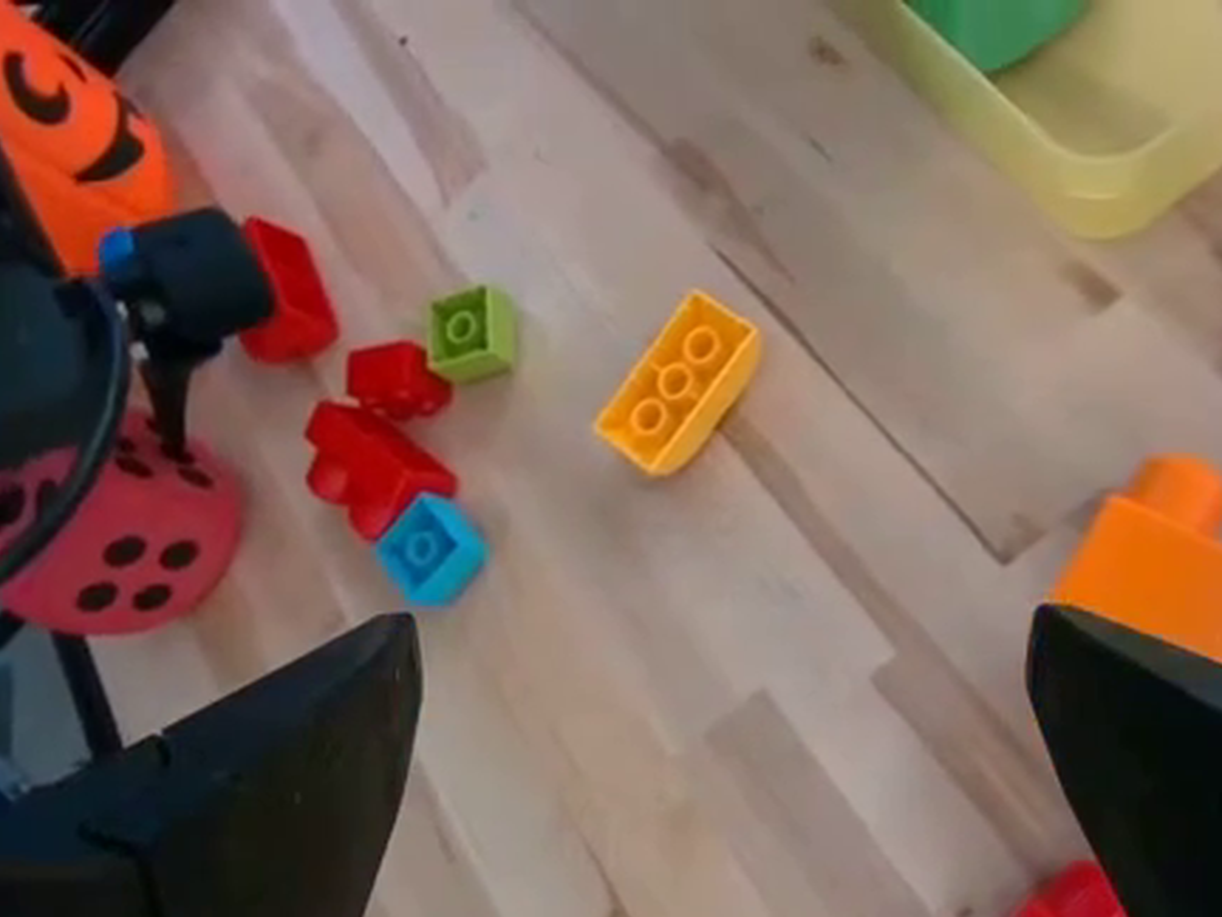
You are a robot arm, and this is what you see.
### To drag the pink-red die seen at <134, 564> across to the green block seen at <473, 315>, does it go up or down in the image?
up

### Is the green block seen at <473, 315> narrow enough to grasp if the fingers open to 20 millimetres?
nope

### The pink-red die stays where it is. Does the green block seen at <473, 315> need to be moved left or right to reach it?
left

